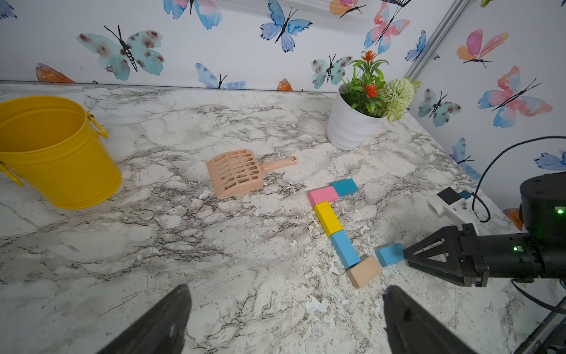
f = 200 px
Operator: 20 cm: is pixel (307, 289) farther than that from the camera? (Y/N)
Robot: Y
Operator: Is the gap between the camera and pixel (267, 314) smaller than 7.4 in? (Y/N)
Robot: N
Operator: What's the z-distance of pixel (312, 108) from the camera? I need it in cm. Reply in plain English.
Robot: Seen from the camera, pixel (312, 108) lies at a depth of 61 cm.
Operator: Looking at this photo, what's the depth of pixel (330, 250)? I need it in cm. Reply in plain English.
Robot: Pixel (330, 250) lies at roughly 36 cm from the camera.
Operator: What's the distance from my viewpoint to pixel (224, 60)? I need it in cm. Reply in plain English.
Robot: The distance between the lens and pixel (224, 60) is 53 cm.
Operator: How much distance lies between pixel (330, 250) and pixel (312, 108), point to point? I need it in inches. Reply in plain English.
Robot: The distance from pixel (330, 250) to pixel (312, 108) is 16 in.
